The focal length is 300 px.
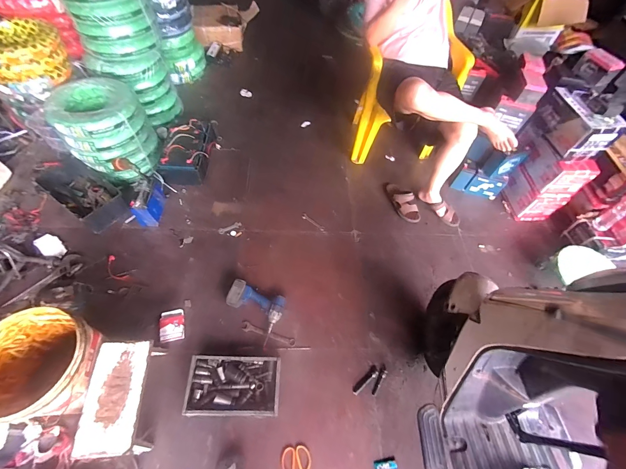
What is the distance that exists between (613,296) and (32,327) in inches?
65.86

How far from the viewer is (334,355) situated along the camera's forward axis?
124.9 centimetres

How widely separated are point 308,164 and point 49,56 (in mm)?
1364

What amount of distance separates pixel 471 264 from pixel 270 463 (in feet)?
4.149

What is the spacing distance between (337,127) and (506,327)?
6.171 ft

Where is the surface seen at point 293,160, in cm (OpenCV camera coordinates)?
(-11.6, -45.0, 181.5)

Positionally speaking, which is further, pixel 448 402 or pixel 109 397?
pixel 109 397

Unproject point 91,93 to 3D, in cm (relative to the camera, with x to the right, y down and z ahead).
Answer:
(-116.8, -74.1, 157.7)

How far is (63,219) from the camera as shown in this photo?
5.274 feet

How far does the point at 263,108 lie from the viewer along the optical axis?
2.133 m

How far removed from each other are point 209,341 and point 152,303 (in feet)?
1.144

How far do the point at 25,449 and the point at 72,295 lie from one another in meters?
0.568

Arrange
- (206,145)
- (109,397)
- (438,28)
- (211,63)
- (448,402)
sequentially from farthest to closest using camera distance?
(211,63) > (206,145) > (438,28) > (109,397) > (448,402)

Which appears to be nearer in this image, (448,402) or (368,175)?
(448,402)

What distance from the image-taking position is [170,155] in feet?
5.468

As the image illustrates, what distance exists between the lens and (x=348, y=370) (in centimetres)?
124.4

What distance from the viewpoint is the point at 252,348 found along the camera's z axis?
1.283 metres

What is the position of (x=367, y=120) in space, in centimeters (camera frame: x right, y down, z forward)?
(30.4, -63.8, 166.9)

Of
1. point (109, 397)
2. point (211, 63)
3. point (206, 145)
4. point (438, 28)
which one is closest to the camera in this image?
point (109, 397)

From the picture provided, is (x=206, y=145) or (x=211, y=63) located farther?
(x=211, y=63)

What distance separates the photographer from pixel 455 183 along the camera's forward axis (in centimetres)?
181.5

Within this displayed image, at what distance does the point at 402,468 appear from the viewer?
1092mm

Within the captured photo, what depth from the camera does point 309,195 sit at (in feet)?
5.528
